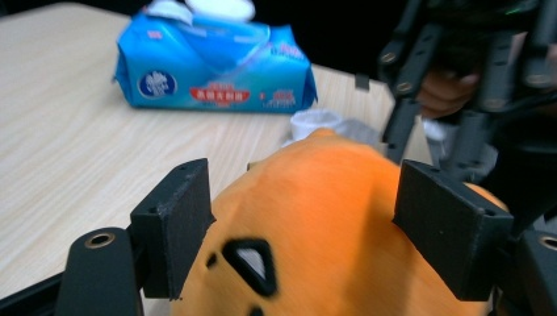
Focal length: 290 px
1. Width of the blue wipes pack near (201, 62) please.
~9.9cm.
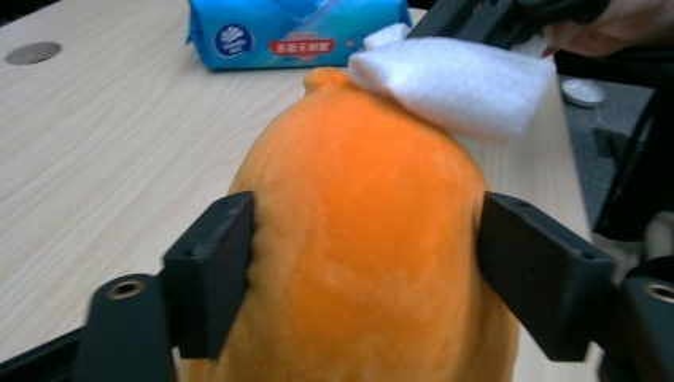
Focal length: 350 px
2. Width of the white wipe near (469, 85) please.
~2.7cm.
